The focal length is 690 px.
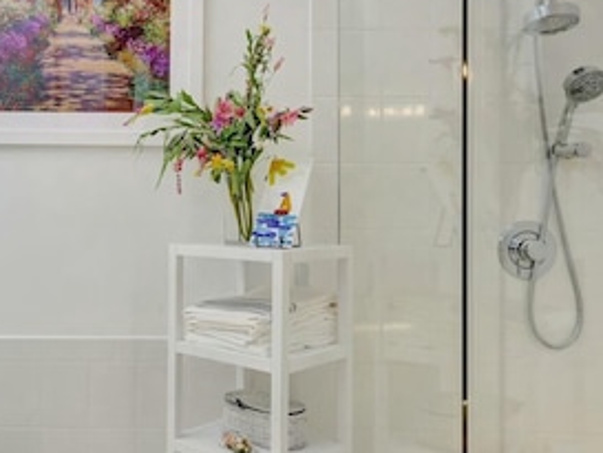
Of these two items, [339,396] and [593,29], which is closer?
[593,29]

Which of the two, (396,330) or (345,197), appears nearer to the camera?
(396,330)

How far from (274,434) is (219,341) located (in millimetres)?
251

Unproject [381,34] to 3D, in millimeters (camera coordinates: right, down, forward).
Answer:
(185, -470, 1733)

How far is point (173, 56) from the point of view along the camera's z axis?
1.91 metres

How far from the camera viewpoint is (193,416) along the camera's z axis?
198 centimetres

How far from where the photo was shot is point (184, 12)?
1.90 m

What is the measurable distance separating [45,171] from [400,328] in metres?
1.04

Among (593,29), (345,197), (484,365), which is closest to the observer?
(593,29)

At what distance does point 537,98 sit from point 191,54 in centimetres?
101

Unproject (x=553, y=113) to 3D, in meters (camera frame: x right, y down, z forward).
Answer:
(0.39, -0.18, 1.19)

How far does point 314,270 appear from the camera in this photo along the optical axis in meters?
2.01

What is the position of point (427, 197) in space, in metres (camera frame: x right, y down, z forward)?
(0.25, -0.06, 1.51)

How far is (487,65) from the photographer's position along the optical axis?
1.29 meters

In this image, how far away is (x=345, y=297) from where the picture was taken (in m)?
1.80

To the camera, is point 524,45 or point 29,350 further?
point 29,350

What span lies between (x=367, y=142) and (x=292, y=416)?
71 cm

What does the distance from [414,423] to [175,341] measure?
58 cm

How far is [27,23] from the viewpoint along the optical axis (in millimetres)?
1827

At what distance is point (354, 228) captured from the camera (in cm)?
192

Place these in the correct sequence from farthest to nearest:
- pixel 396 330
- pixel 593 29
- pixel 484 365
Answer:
pixel 396 330 > pixel 484 365 > pixel 593 29

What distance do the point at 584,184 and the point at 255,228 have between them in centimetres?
77

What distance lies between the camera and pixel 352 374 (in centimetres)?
182
